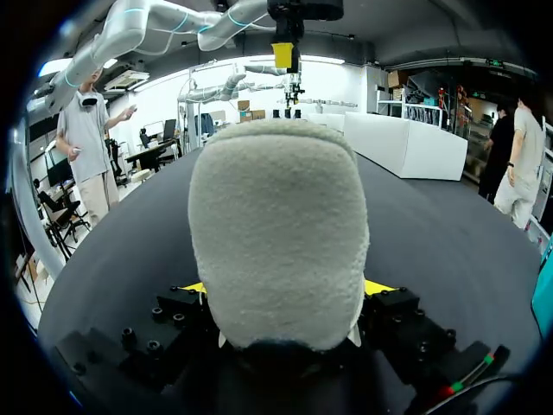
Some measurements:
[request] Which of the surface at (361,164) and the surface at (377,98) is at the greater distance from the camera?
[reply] the surface at (377,98)
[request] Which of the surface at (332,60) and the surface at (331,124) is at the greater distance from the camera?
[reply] the surface at (332,60)
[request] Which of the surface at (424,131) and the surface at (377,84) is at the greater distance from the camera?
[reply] the surface at (377,84)
